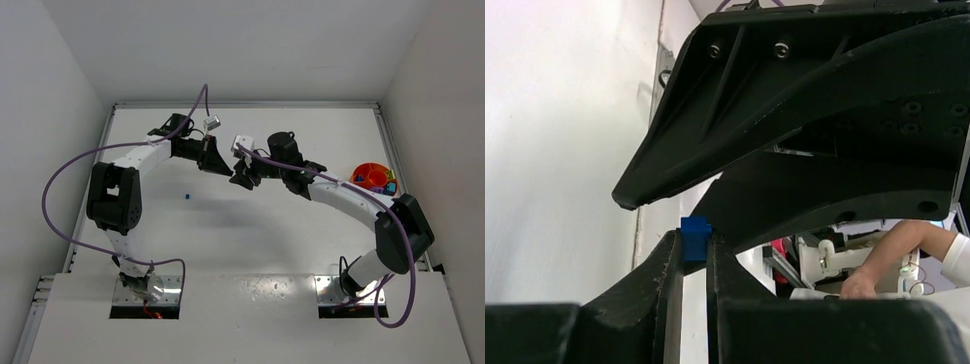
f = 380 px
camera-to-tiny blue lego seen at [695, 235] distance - 142 millimeters
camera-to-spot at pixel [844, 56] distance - 117 millimeters
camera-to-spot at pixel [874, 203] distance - 160 millimeters
